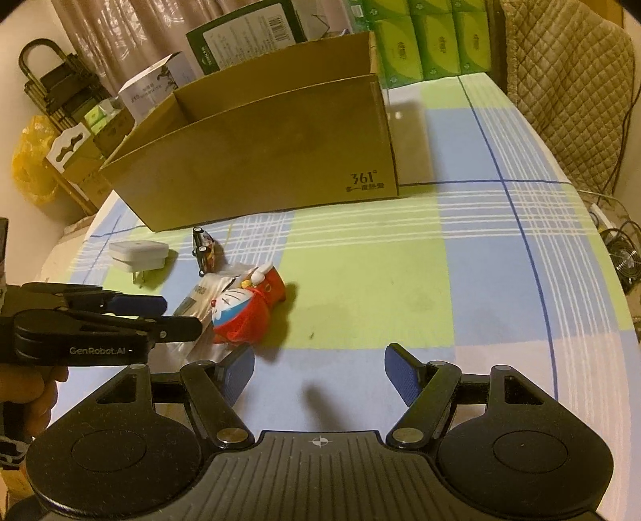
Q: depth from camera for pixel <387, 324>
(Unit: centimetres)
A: 21.1 cm
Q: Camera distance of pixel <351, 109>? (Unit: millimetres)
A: 205 mm
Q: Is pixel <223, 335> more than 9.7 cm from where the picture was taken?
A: yes
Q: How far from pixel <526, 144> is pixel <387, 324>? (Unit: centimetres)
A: 29.1 cm
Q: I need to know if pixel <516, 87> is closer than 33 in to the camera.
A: yes
